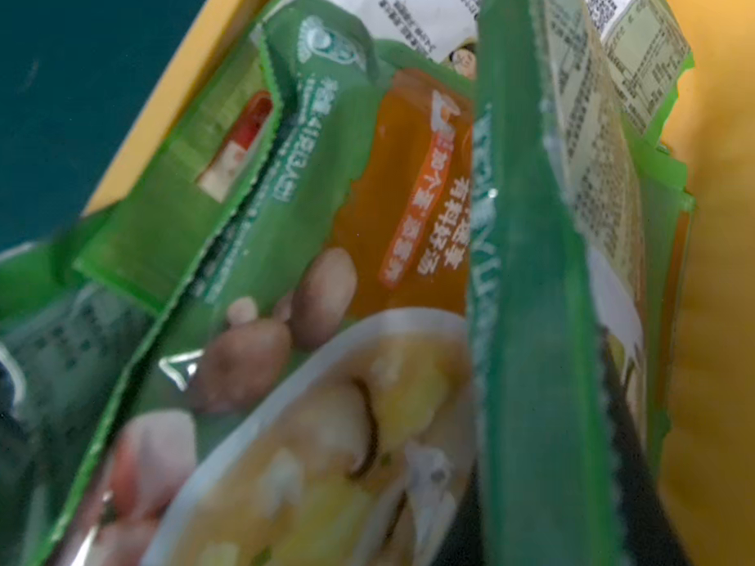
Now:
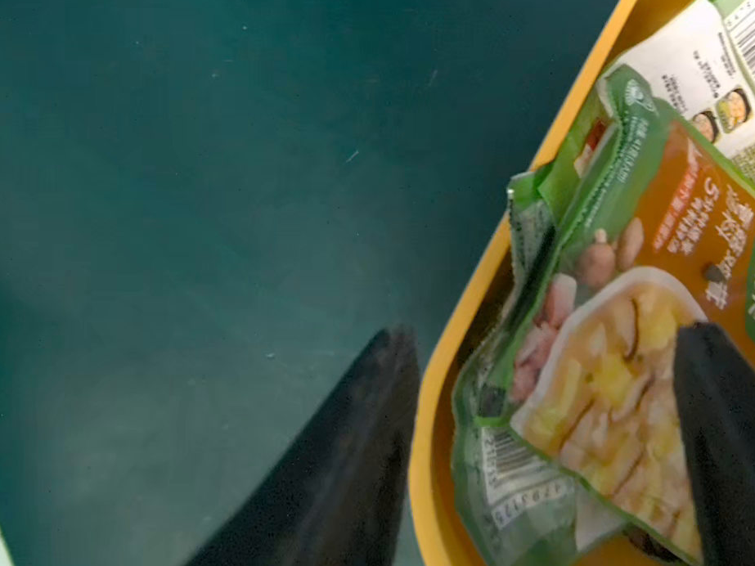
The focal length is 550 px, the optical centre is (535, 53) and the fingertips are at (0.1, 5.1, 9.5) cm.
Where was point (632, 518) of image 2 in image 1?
out of view
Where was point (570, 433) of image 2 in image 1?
out of view
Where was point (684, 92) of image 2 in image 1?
[423, 20]
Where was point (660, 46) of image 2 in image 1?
out of view
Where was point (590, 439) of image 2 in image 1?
out of view
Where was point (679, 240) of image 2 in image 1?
[438, 252]
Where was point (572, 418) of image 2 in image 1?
out of view
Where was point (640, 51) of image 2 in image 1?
out of view
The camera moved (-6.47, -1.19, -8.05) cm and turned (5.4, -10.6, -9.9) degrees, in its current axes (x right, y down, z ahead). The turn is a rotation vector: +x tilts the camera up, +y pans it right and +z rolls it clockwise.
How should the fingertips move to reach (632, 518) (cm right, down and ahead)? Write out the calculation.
Match in image 1: out of view, so can't triangulate
Depth by eye ≈ 17.8 cm
Right of the camera ≈ 3.1 cm
Down from the camera ≈ 14.0 cm
Offset = (right, down, depth) − fingertips = (3.1, 14.0, 17.8) − (0.1, 5.1, 9.5) = (3.0, 8.9, 8.3) cm
Between the fingers? no
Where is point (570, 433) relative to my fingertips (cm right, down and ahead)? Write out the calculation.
Match in image 1: out of view, so can't triangulate
Depth by eye ≈ 17.1 cm
Right of the camera ≈ 1.1 cm
Down from the camera ≈ 11.0 cm
Offset = (right, down, depth) − fingertips = (1.1, 11.0, 17.1) − (0.1, 5.1, 9.5) = (1.0, 5.9, 7.6) cm
Between the fingers? no
